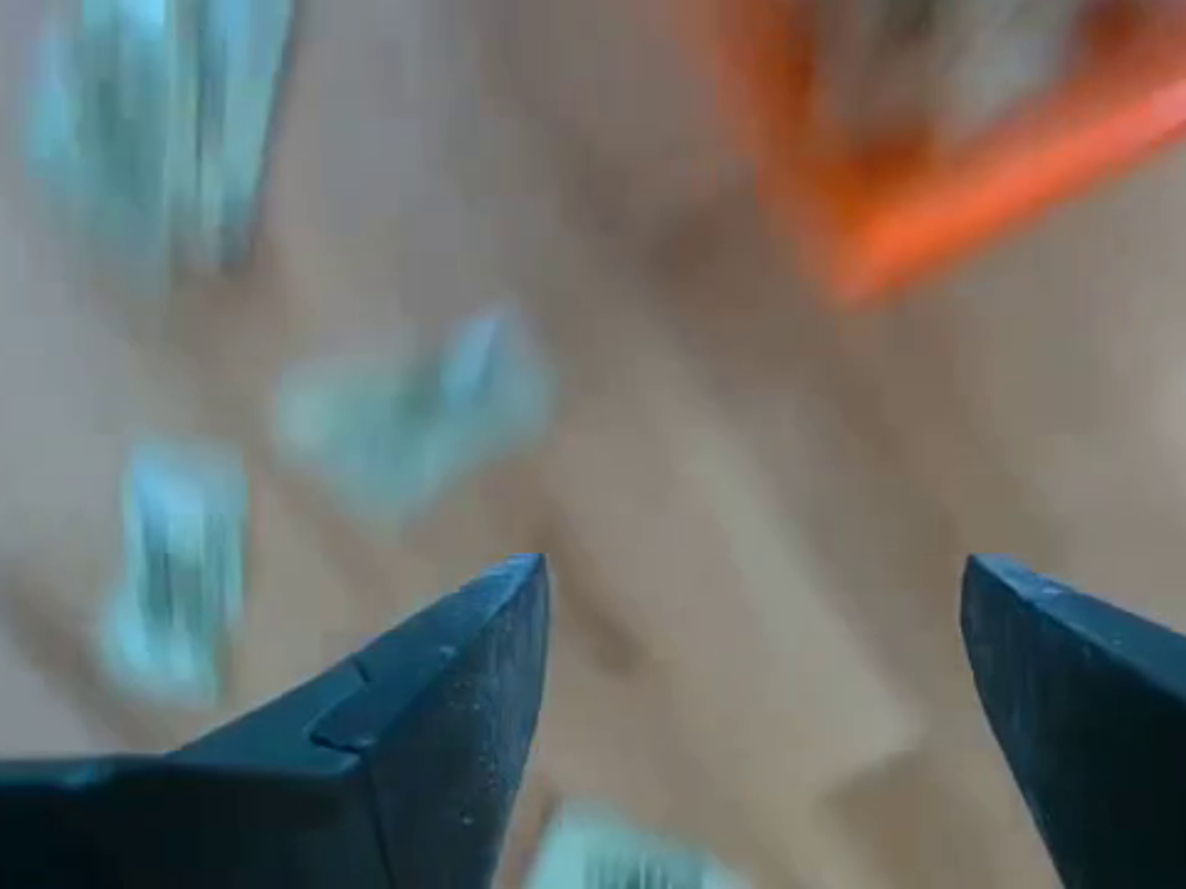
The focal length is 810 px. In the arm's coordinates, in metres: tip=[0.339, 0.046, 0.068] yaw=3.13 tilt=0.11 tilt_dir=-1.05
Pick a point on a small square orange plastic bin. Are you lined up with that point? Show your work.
Small square orange plastic bin: pixel (866, 198)
Where the gripper would land: (752, 440)
Gap right in the picture ≈ 0.022 m
Gap up in the picture ≈ 0.052 m
Picture right, in the arm's axes = (cos(yaw), sin(yaw)) = (cos(3.13), sin(3.13)) = (-1.000, 0.012)
Picture up, in the arm's axes = (-sin(yaw), cos(yaw)) = (-0.012, -1.000)
Move = gap right × picture right + gap up × picture up = 0.022 × (-1.000, 0.012) + 0.052 × (-0.012, -1.000) = (-0.023, -0.052) m
Goal = tip + move = (0.339, 0.046) + (-0.023, -0.052) = (0.316, -0.006) m
Length of the move = √((-0.023)² + (-0.052)²) = 0.057 m
Lined up (within 0.02 m)? 0.057 ≥ 0.02, so no
